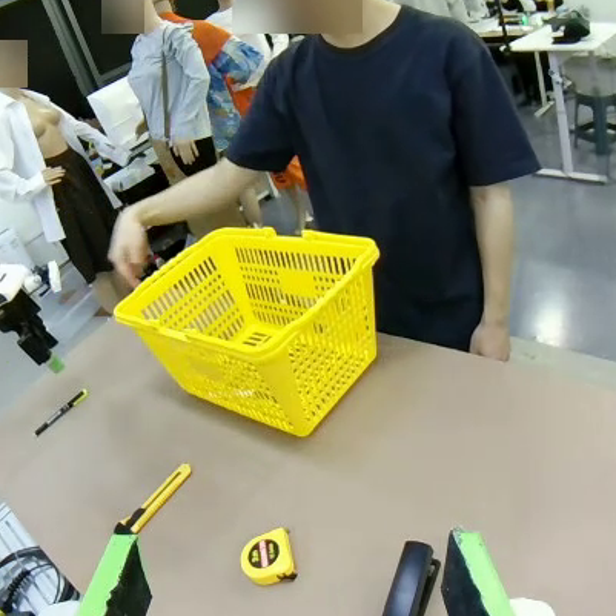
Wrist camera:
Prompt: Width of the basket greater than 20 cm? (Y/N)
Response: Y.

